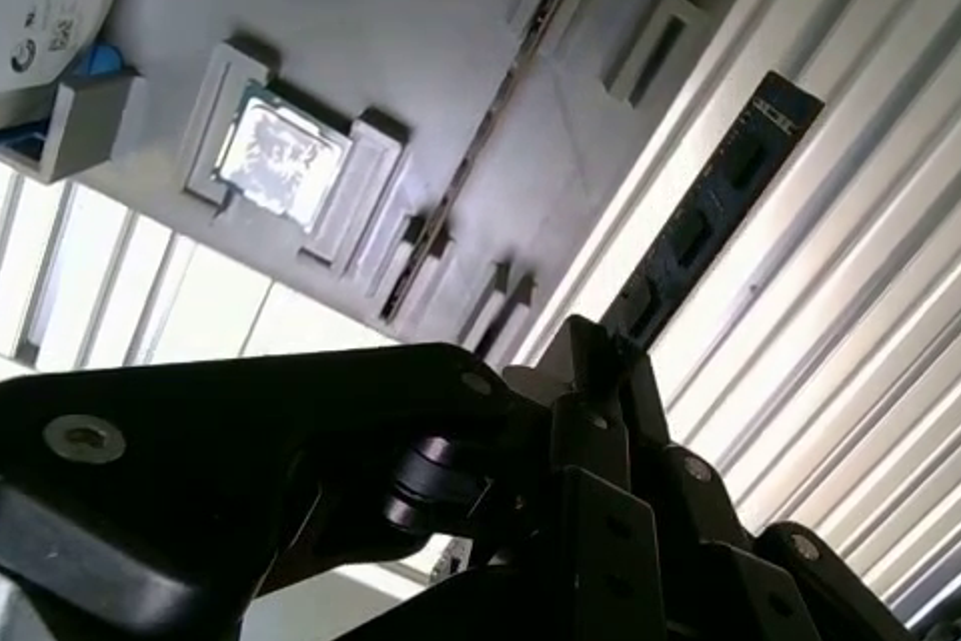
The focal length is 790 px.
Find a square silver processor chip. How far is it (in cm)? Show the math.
Pixel: (283, 159)
Edges: (228, 132), (333, 182)
Apparent size = √((333 − 228)² + (182 − 132)²) = 116 px
Real size ≈ 3.7 cm
Distance from the camera = focal length × real size ÷ apparent size = 790 × 3.7 ÷ 116 = 25.2 cm
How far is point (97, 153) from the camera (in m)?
0.259
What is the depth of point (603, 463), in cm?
10.9
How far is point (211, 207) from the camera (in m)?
0.273
